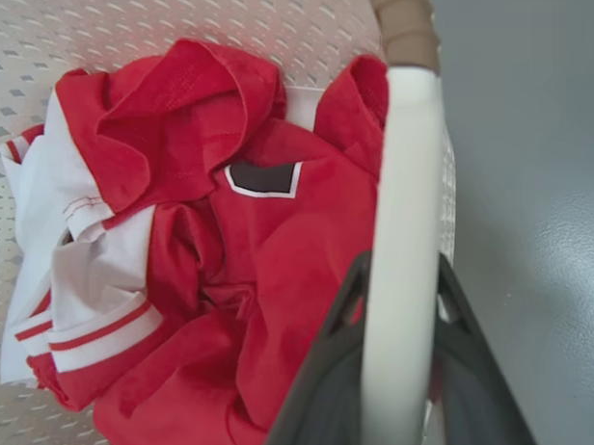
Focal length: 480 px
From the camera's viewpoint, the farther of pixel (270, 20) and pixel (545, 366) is pixel (545, 366).
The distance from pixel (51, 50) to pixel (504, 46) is 21.0 centimeters.
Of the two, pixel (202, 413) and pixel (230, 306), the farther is pixel (230, 306).
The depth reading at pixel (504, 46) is 20.6 centimeters.
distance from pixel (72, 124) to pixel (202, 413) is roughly 14.2 centimeters
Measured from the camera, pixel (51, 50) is 23.8 centimeters away.
